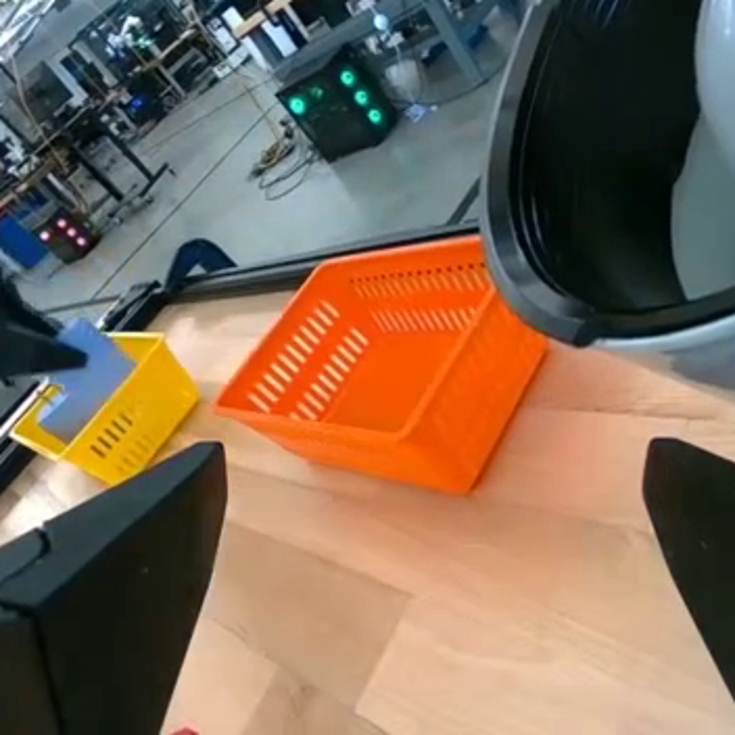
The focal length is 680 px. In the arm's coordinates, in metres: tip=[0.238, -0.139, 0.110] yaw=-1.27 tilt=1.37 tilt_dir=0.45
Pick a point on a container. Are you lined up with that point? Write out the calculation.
Container: at (120, 441)
Going straight down, the gripper lands: below the picture
Offset right in the picture ≈ -0.291 m
Offset up in the picture ≈ 0.266 m
Picture right, in the arm's axes = (cos(yaw), sin(yaw)) = (cos(-1.27), sin(-1.27)) = (0.296, -0.955)
Picture up, in the arm's axes = (-sin(yaw), cos(yaw)) = (0.955, 0.296)
Move = offset right · picture right + offset up · picture up = -0.291 · (0.296, -0.955) + 0.266 · (0.955, 0.296) = (0.168, 0.357) m
New position = tip + move = (0.238, -0.139) + (0.168, 0.357) = (0.406, 0.218) m
Distance to move = √(0.168² + 0.357²) = 0.395 m
Lined up (within 0.02 m)? 0.395 ≥ 0.02, so no
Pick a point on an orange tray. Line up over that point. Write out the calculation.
Orange tray: at (378, 383)
Going straight down, the gripper lands: below the picture
Offset right in the picture ≈ -0.096 m
Offset up in the picture ≈ 0.220 m
Picture right, in the arm's axes = (cos(yaw), sin(yaw)) = (cos(-1.27), sin(-1.27)) = (0.296, -0.955)
Picture up, in the arm's axes = (-sin(yaw), cos(yaw)) = (0.955, 0.296)
Move = offset right · picture right + offset up · picture up = -0.096 · (0.296, -0.955) + 0.220 · (0.955, 0.296) = (0.182, 0.157) m
New position = tip + move = (0.238, -0.139) + (0.182, 0.157) = (0.420, 0.018) m
Distance to move = √(0.182² + 0.157²) = 0.240 m
Lined up before moving (within 0.02 m)? 0.240 ≥ 0.02, so no
